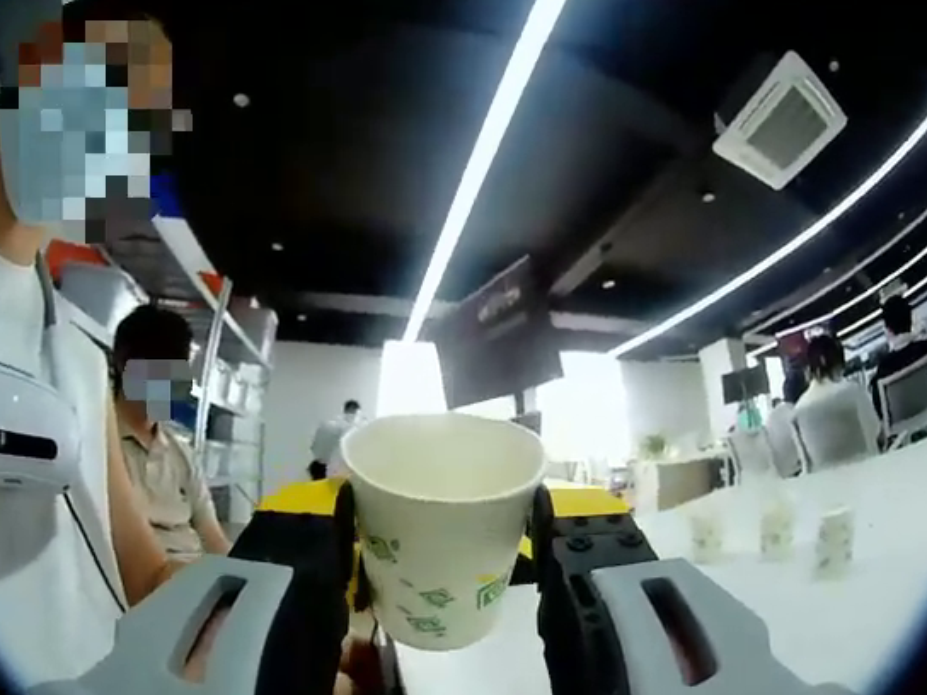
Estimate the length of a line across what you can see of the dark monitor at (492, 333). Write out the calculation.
Real size ≈ 36.6 cm
Edges: (481, 288), (507, 393)
Apparent size = √((507 - 481)² + (393 - 288)²) = 108 px
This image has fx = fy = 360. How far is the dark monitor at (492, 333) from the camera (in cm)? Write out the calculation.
Depth = focal length · real size / apparent size = 360 · 36.6 / 108 = 122.0 cm
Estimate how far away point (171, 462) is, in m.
0.634
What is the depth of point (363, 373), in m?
5.309
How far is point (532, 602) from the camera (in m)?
0.401
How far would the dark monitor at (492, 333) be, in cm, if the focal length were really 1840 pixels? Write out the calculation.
Depth = focal length · real size / apparent size = 1840 · 36.6 / 108 = 623.6 cm
